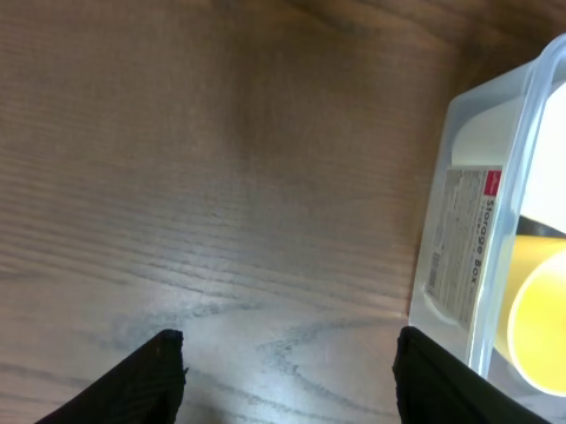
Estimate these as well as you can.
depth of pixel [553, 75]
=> 16.9 cm
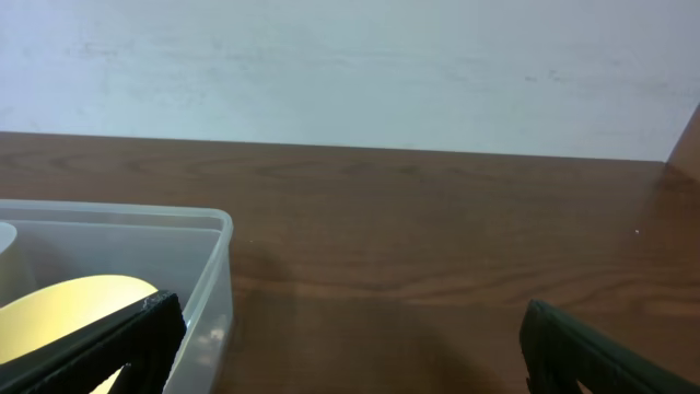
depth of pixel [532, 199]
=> 48.3 cm
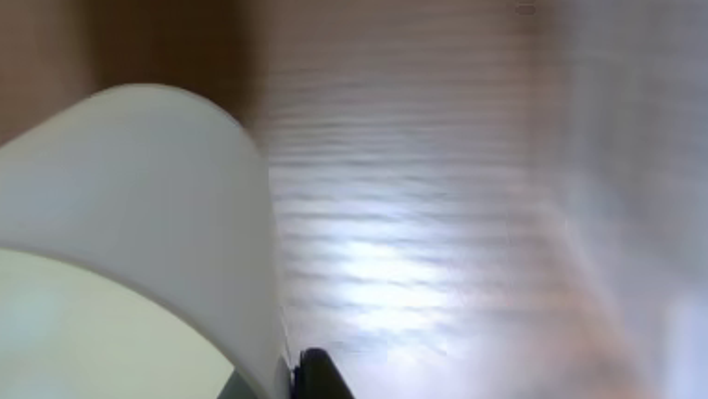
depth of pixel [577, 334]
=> 21.0 cm
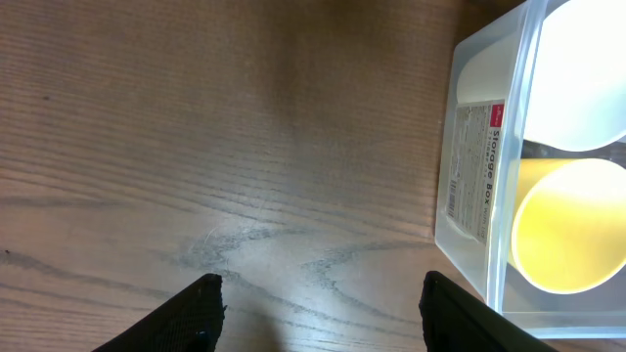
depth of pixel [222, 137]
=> 23.7 cm
